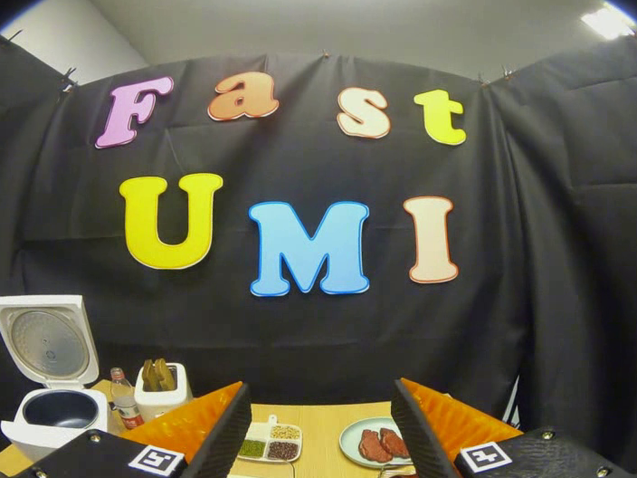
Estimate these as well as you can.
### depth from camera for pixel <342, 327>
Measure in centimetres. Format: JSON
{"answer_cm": 82.0}

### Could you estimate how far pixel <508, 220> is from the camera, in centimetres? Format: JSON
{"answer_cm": 87.4}

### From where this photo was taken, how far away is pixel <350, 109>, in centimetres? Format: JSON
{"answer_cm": 91.0}

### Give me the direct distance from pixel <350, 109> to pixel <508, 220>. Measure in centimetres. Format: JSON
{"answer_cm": 70.2}

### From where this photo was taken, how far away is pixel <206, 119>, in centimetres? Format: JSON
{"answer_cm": 81.6}

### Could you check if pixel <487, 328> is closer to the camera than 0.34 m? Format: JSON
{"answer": false}

